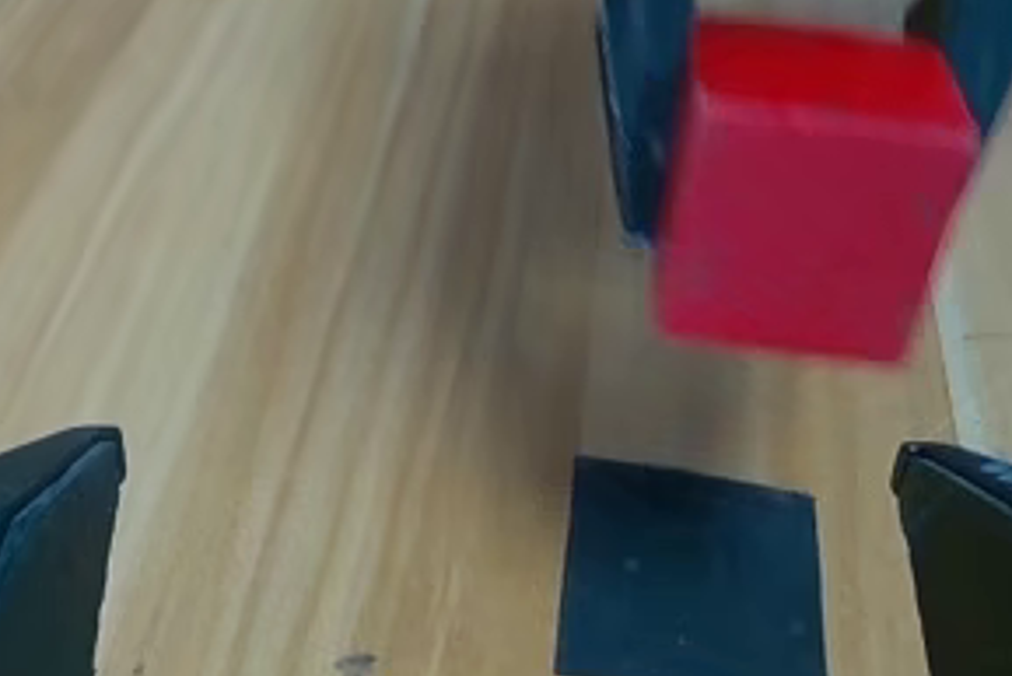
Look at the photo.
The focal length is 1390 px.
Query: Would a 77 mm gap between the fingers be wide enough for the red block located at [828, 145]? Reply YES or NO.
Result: YES
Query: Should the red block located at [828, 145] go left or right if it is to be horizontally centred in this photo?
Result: left
